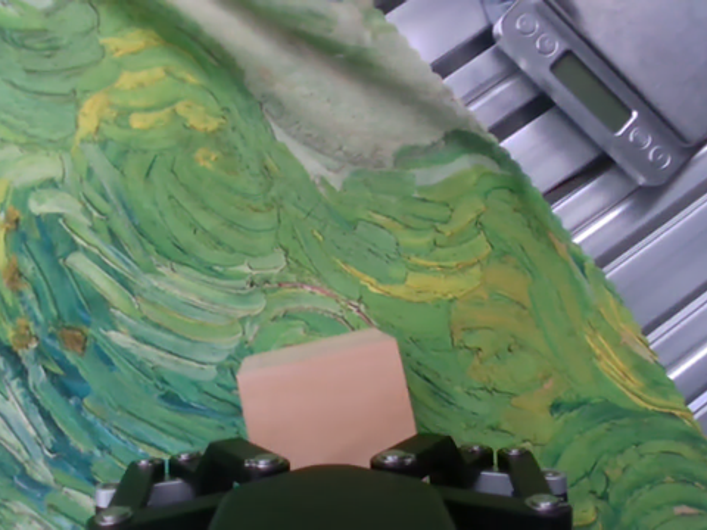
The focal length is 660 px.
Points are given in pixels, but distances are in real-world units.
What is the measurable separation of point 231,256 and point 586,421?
18.1 centimetres

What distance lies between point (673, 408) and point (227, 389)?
0.209 meters

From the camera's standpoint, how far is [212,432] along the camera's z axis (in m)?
0.294

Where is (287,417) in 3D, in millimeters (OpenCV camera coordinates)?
(-24, 55, 240)

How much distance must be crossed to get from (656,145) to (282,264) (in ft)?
0.586

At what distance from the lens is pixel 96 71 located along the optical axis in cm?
29.2

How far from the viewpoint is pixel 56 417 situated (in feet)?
0.940

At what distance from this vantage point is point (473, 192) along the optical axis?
0.996 ft

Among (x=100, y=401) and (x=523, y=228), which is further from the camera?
(x=523, y=228)

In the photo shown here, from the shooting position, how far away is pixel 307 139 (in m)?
0.297

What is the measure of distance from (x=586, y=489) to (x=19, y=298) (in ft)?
0.885

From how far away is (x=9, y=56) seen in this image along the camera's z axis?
0.288m

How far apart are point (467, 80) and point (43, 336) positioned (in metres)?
0.224

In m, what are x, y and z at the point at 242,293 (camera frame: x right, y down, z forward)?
(-0.050, 0.013, 0.297)

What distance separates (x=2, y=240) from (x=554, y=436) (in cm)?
26.2

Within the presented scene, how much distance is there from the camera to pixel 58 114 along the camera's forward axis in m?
0.290

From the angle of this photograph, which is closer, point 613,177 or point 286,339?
point 286,339

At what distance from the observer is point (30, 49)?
0.289 metres

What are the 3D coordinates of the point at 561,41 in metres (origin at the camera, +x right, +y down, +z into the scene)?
(0.094, -0.101, 0.302)

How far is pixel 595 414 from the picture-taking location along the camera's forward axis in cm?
31.5
